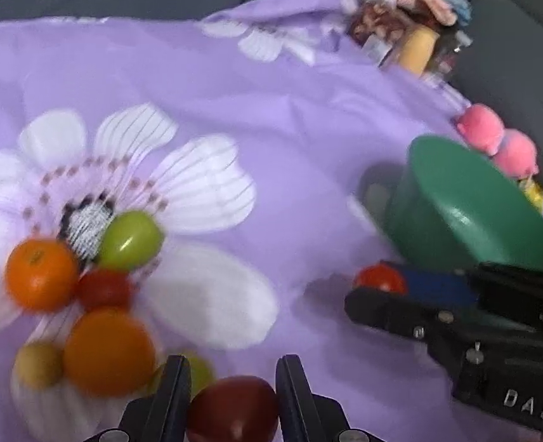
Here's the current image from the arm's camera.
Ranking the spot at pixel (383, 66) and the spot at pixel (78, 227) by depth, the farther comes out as the spot at pixel (383, 66).
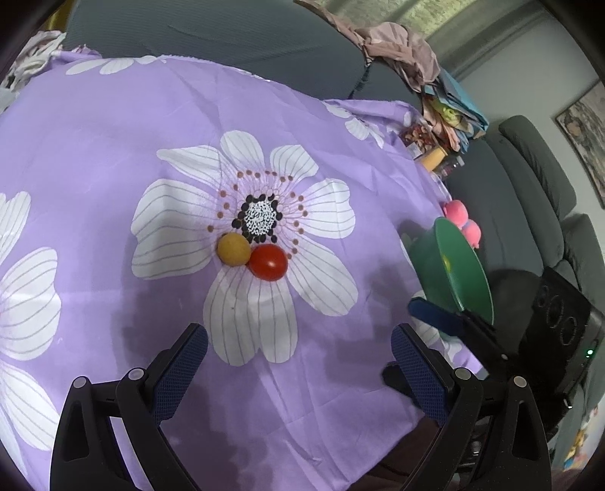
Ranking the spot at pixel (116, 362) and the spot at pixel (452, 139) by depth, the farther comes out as the spot at pixel (452, 139).
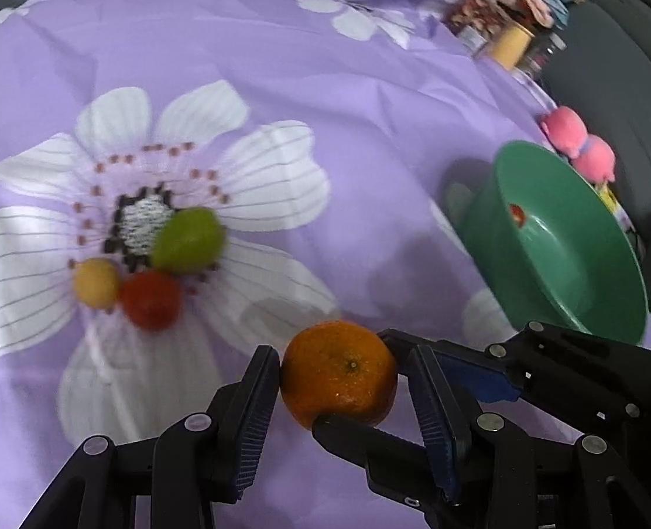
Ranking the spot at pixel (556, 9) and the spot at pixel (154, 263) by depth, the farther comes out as the spot at pixel (556, 9).
